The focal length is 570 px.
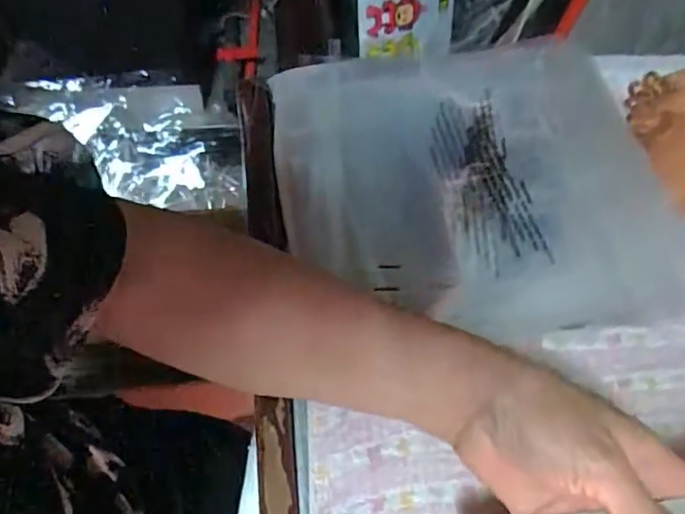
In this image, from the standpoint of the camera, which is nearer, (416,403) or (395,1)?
(416,403)

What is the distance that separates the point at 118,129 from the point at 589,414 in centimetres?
102.5

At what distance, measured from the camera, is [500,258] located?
0.41 m

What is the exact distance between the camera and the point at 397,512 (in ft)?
1.10

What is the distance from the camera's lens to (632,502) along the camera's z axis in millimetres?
271

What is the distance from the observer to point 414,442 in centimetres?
35.4

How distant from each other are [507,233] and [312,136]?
0.16 metres

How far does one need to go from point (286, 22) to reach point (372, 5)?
372 mm

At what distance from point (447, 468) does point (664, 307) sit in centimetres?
19.2

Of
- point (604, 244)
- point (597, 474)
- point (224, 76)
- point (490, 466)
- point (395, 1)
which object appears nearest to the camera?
point (597, 474)

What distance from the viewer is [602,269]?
40.9cm

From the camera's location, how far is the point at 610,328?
15.67 inches

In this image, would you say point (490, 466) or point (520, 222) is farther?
point (520, 222)

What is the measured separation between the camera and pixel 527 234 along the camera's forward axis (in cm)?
41.5

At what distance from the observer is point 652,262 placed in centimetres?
41.9

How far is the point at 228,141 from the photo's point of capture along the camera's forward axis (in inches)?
45.96

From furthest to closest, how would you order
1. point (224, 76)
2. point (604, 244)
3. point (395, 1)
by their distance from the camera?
point (224, 76)
point (395, 1)
point (604, 244)

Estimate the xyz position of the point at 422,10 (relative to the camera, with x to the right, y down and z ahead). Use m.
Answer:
(0.149, -0.462, 1.084)

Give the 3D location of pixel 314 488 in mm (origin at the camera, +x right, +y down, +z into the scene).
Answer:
(-16, 133, 332)

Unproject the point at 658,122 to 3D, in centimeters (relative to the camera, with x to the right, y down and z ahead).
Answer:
(26.0, -11.2, 49.0)

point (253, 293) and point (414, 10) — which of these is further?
point (414, 10)

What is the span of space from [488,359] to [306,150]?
0.725 feet

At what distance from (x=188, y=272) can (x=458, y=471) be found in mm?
199
